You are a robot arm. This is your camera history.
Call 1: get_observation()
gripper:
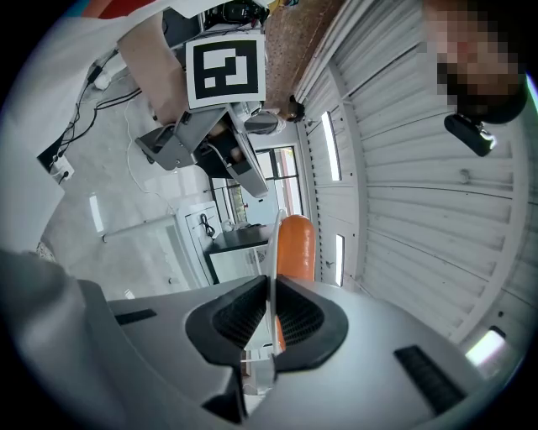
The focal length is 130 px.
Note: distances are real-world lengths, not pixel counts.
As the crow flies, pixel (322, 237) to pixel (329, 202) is 1.26 meters.
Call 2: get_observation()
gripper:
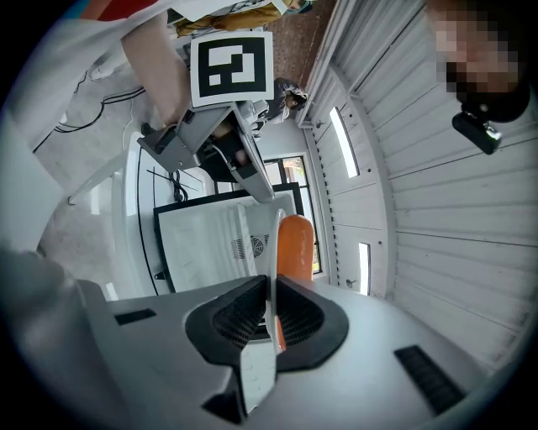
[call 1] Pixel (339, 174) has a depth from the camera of 1.87 meters.
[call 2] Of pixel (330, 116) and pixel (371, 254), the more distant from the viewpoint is pixel (330, 116).
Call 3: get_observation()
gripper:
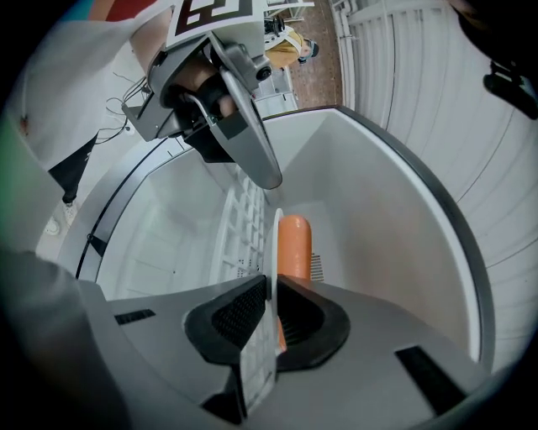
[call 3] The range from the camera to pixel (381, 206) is 0.10 meters.
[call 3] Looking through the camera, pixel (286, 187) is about 0.27 meters away.
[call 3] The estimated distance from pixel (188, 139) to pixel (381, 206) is 0.22 meters.
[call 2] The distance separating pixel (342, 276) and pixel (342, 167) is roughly 2.76 meters.
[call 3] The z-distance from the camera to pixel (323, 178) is 0.24 meters.
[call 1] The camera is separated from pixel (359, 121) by 1.45 meters.
